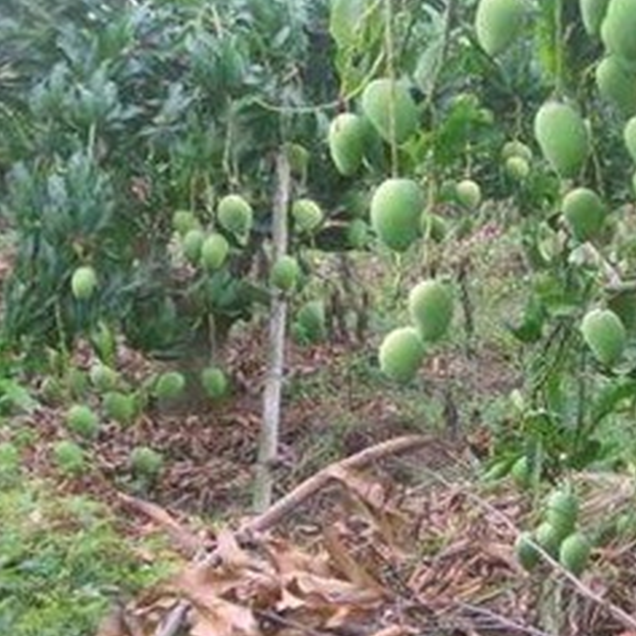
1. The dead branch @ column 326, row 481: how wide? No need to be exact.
I'd put it at 2 centimeters.
